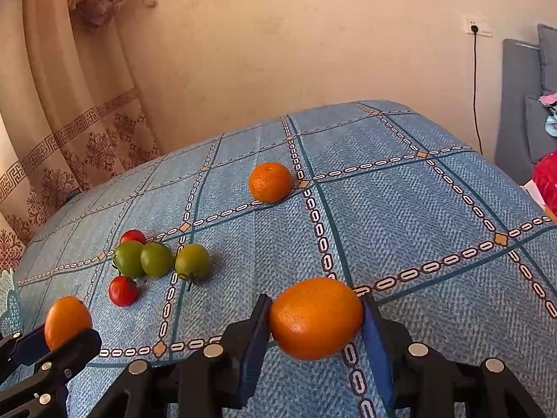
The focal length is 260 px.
Input: If the gripper always grabs whichever remaining object is closest to the camera, would it grab the orange @ (314, 318) later than the red tomato @ (122, 291)? Answer in JSON.
Output: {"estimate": "no"}
Input: A vertical line sweeps across the photo from left to right. Which does it reach last, the red tomato @ (122, 291) or the orange @ (314, 318)? Answer in JSON.
Output: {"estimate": "the orange"}
Input: If tape were laid horizontally from the left edge of the picture, which would it reach only using more tape, the orange @ (314, 318) or the red tomato @ (122, 291)? Answer in JSON.
Output: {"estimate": "the orange"}
